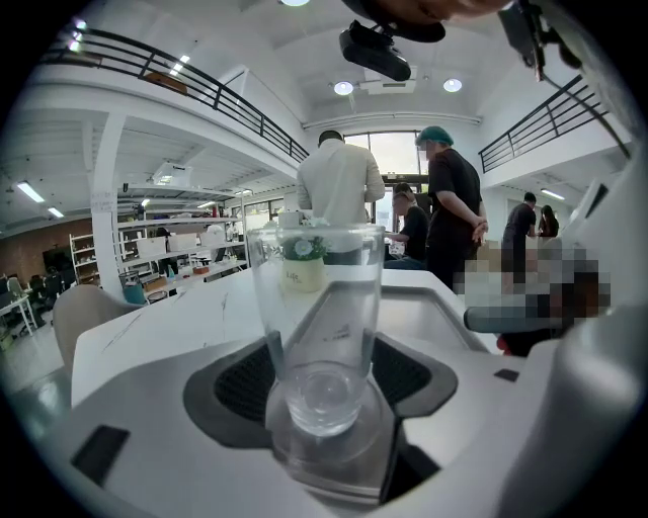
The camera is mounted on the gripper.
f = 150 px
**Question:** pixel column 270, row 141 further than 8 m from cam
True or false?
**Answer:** False.

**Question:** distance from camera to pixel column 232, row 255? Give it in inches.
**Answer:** 121.4 in.

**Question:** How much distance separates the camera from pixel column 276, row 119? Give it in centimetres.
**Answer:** 324.9 cm.

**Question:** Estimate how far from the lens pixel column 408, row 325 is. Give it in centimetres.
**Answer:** 20.3 cm.

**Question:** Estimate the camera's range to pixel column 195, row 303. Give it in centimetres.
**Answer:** 30.3 cm.

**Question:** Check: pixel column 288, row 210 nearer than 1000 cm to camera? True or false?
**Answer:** True.

